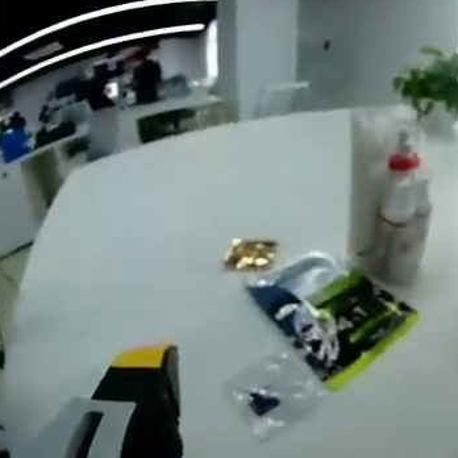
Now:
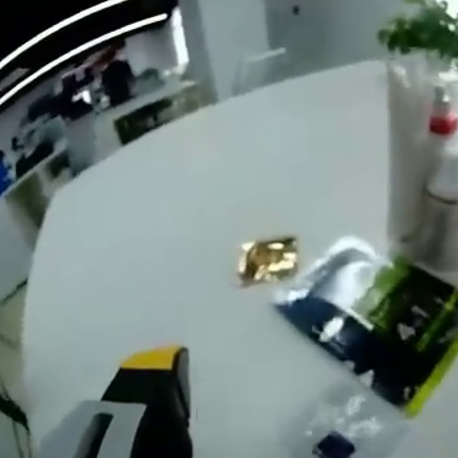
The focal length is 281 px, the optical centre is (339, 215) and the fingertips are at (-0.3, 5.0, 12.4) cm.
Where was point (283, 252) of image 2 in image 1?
[263, 251]
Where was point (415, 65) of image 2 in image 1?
[382, 111]
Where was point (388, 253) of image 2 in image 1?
[346, 264]
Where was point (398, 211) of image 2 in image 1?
[356, 229]
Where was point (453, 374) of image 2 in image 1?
[377, 365]
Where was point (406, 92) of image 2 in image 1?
[366, 132]
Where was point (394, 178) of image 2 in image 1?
[353, 201]
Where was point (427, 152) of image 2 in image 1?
[383, 182]
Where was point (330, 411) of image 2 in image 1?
[267, 372]
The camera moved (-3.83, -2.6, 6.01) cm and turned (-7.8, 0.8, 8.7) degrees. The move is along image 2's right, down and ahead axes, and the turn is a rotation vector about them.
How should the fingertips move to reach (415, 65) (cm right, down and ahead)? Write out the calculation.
Same point in image 1: (382, 111)
Lens distortion: too large to triangulate
Depth ≈ 17.2 cm
Right of the camera ≈ 5.3 cm
Down from the camera ≈ -10.5 cm
Offset = (right, down, depth) − fingertips = (5.3, -10.5, 17.2) − (-0.3, 5.0, 12.4) = (5.6, -15.5, 4.8) cm
Between the fingers? no
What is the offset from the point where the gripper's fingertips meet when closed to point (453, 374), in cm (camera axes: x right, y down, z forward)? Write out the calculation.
Same point in image 1: (377, 365)
Lens distortion: too large to triangulate
Depth ≈ 17.4 cm
Right of the camera ≈ 8.6 cm
Down from the camera ≈ 12.0 cm
Offset = (right, down, depth) − fingertips = (8.6, 12.0, 17.4) − (-0.3, 5.0, 12.4) = (8.9, 7.0, 5.0) cm
Between the fingers? no
